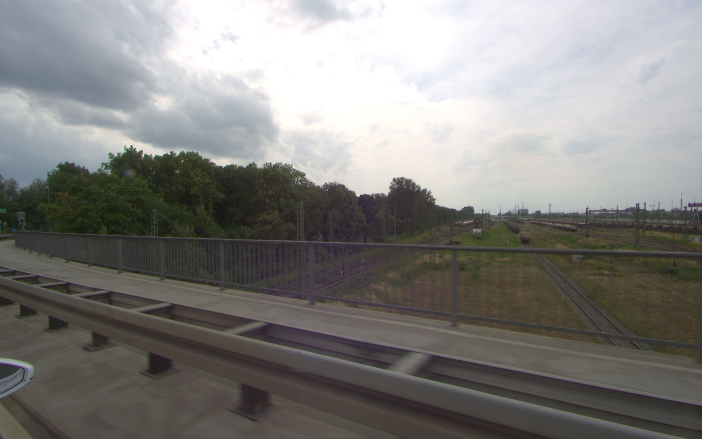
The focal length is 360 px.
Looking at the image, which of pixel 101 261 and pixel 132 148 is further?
pixel 132 148

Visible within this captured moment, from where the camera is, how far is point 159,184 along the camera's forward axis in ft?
242

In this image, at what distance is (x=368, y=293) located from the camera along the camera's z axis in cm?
4194

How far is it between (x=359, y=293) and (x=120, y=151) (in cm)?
5835

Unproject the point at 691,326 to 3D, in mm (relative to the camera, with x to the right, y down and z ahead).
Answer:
(30150, 8499, 31805)

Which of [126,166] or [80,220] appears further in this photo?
[126,166]

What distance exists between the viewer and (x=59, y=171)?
5882cm

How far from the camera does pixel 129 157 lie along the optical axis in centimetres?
7026

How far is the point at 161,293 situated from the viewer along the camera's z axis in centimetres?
697

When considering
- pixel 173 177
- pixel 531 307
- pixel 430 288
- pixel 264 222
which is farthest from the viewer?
pixel 173 177

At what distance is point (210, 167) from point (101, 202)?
2740 cm

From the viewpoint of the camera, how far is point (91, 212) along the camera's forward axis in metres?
48.1

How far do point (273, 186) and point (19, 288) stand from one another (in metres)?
75.3

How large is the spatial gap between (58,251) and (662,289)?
63.7 m

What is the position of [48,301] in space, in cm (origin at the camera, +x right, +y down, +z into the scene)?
(-360, 86, 427)

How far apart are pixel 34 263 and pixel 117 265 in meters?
4.53

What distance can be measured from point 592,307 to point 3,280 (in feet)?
159

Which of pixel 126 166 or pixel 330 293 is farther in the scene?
pixel 126 166

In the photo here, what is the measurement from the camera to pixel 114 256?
10181 mm

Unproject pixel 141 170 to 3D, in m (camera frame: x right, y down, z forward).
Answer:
(-41.89, -10.68, 71.72)

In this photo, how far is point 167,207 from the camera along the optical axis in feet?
202

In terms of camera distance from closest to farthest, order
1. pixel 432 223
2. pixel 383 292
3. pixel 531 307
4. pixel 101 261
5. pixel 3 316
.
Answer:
pixel 3 316, pixel 101 261, pixel 531 307, pixel 383 292, pixel 432 223

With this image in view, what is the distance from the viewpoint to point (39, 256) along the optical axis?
46.8 feet
